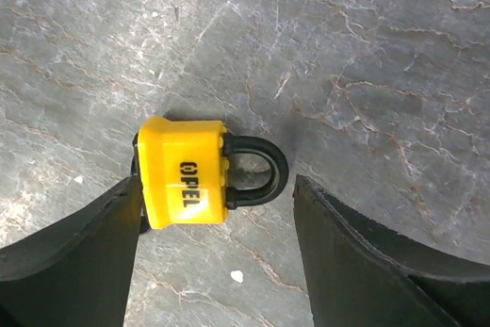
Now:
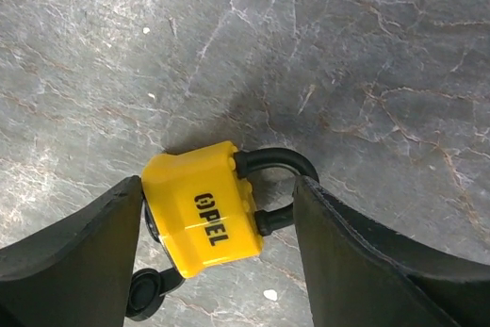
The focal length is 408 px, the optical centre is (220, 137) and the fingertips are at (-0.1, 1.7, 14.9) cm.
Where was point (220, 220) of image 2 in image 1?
[197, 187]
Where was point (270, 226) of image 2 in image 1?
[237, 202]
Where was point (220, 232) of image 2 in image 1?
[194, 197]
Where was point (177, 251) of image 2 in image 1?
[152, 202]
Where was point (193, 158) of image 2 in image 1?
[187, 129]
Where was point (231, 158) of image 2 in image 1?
[220, 137]
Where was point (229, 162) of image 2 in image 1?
[218, 140]
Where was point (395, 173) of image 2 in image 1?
[355, 160]
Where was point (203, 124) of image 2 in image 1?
[192, 101]
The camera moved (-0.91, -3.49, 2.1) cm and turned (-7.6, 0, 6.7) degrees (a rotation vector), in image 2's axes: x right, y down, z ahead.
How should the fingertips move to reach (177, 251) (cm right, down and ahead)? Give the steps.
In image 1: (152, 202)
Lens distortion: small
Without the rotation = (152, 202) rotated by (7.6, 0, -6.7) degrees = (158, 155)
Disparity in y = 155 - 251 = -96 px
Pixels from centre = 155 - 137 = 18 px
Depth = (focal length * move down - pixels from centre * move ahead) / disparity = (408 * (-3.49) - 18 * 2.1) / (-96) = (-1423.92 - 37.8) / (-96) = -1461.72 / (-96) = 15.2 cm
Right of the camera = (x - centre x) * depth / focal length = (177 - 220) * 15.2 / 408 = -1.6 cm
Down from the camera = (y - centre y) * depth / focal length = (251 - 137) * 15.2 / 408 = 4.2 cm
Offset = (right, down, depth) - fingertips = (-1.6, 4.2, 15.2) - (-0.1, 1.7, 14.9) = (-1.5, 2.5, 0.3) cm
Would closing now pinch that exact spot? maybe
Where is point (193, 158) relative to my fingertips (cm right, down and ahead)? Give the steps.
In image 1: (187, 129)
Lens distortion: small
Without the rotation = (187, 129) rotated by (7.6, 0, -6.7) degrees = (183, 78)
Disparity in y = 78 - 158 = -80 px
Pixels from centre = 78 - 137 = -59 px
Depth = (focal length * move down - pixels from centre * move ahead) / disparity = (408 * (-3.49) - (-59) * 2.1) / (-80) = (-1423.92 - (-123.9)) / (-80) = -1300.02 / (-80) = 16.3 cm
Right of the camera = (x - centre x) * depth / focal length = (193 - 220) * 16.3 / 408 = -1.1 cm
Down from the camera = (y - centre y) * depth / focal length = (158 - 137) * 16.3 / 408 = 0.8 cm
Offset = (right, down, depth) - fingertips = (-1.1, 0.8, 16.3) - (-0.1, 1.7, 14.9) = (-1.0, -0.9, 1.4) cm
Would closing now pinch that exact spot? maybe
